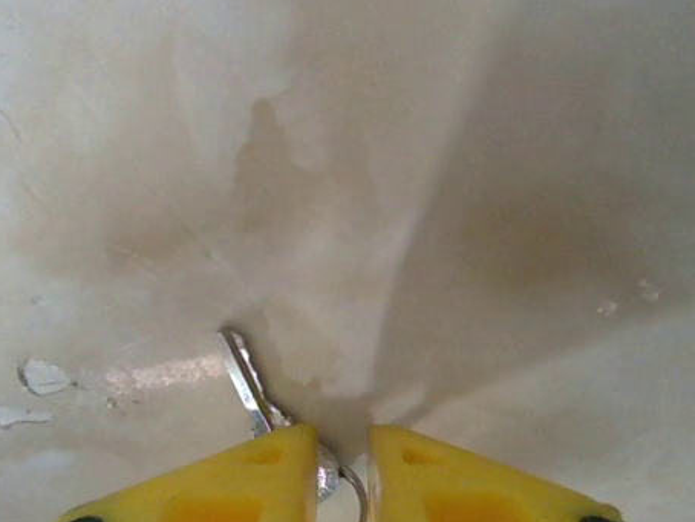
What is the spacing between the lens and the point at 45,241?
9.2 cm

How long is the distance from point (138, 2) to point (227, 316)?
0.154 ft

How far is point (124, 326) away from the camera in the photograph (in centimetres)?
9.6

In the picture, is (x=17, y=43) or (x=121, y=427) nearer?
(x=17, y=43)

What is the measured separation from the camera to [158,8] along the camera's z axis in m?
0.08

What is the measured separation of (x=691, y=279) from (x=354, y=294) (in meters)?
0.05

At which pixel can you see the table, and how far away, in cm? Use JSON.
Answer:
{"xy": [539, 83], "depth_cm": 7.8}

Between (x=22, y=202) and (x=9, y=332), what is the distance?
23 mm

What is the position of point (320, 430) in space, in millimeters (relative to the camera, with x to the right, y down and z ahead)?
(-4, 28, 100)

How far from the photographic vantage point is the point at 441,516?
7.4 cm

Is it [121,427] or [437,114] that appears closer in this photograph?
[437,114]

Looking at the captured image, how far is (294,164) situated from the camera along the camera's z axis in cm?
8.5

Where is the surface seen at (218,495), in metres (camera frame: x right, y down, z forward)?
(-0.015, 0.027, 0.072)

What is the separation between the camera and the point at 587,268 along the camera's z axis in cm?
8.6

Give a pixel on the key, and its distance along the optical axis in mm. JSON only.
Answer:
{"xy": [245, 381], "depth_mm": 98}

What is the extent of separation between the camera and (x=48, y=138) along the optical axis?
0.09 meters

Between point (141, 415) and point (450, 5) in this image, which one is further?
point (141, 415)

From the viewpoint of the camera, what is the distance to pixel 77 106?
0.08 meters

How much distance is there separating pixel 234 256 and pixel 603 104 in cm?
5.6
